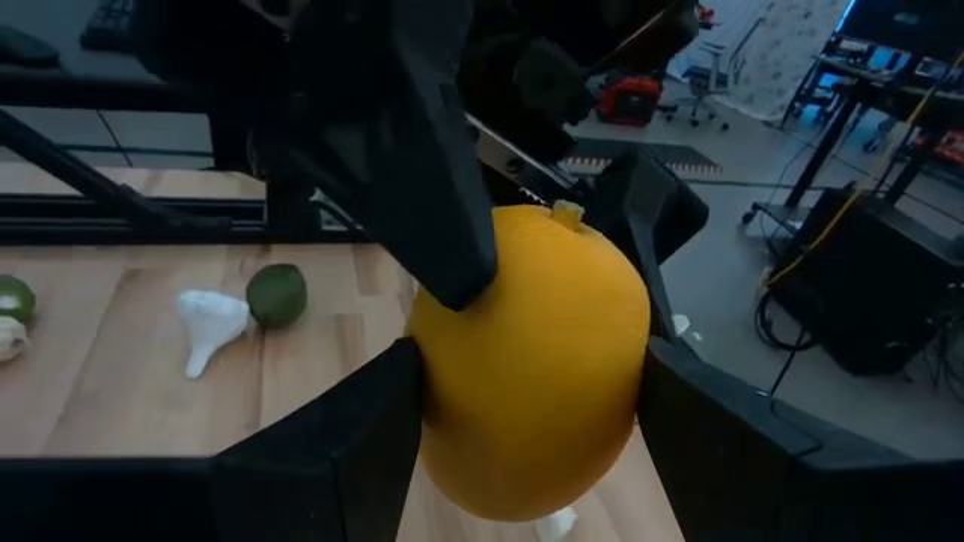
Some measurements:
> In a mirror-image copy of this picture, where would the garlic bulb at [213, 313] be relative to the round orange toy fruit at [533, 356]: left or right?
right
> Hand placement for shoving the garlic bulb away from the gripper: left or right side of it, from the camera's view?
right
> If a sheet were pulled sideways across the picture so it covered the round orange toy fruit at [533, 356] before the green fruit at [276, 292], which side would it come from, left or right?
right
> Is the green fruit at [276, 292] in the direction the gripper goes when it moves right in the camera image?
no
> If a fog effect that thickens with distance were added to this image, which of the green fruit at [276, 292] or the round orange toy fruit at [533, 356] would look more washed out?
the green fruit
